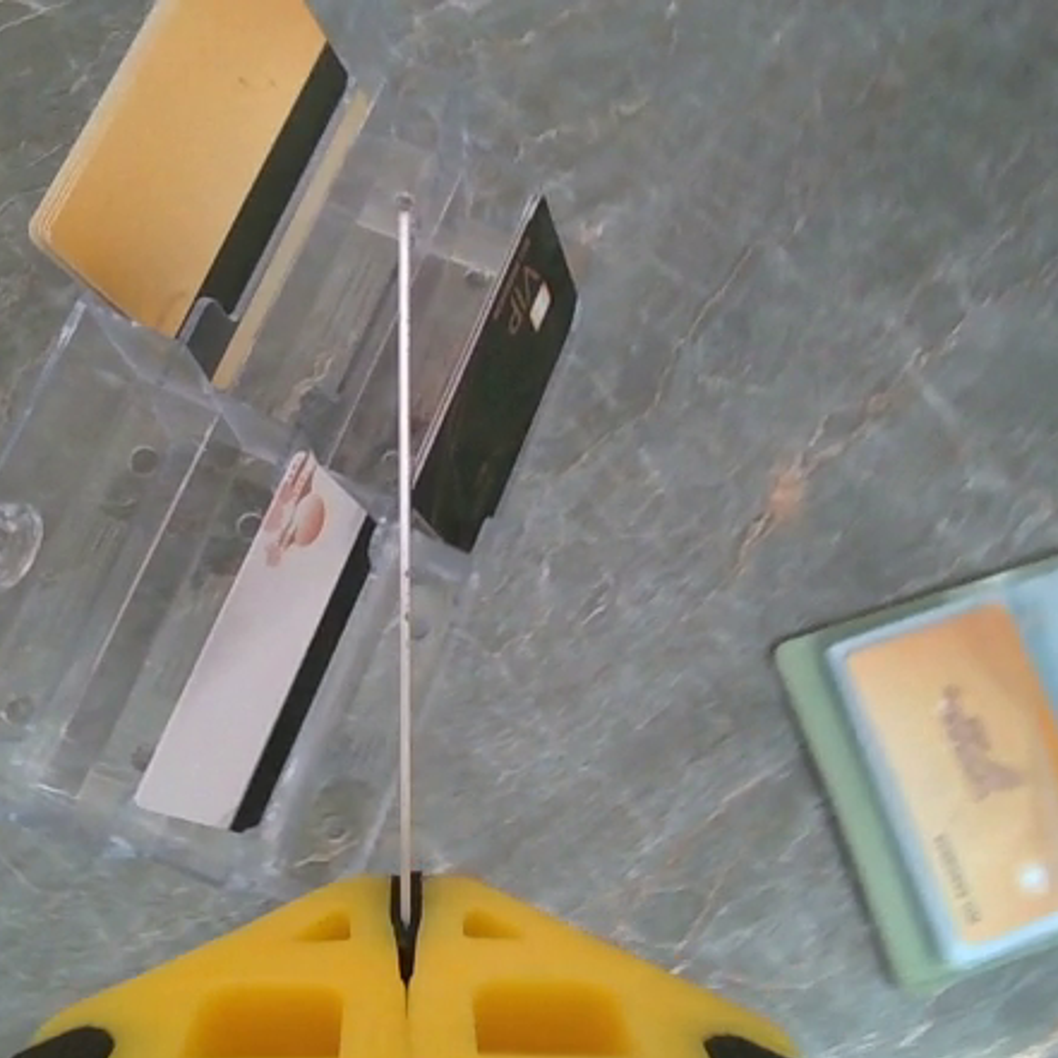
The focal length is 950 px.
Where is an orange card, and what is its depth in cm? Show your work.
Position in the image: (1016, 840)
Edge pixels: (922, 624), (1045, 916)
Size in pixels = √((1045 - 922)² + (916 - 624)²) = 317 px
Physical size ≈ 8.8 cm
Depth = focal length × physical size / size in pixels = 950 × 8.8 / 317 = 26.4 cm
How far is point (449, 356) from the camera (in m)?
0.290
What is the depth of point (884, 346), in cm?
30.6
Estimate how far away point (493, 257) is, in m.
0.300
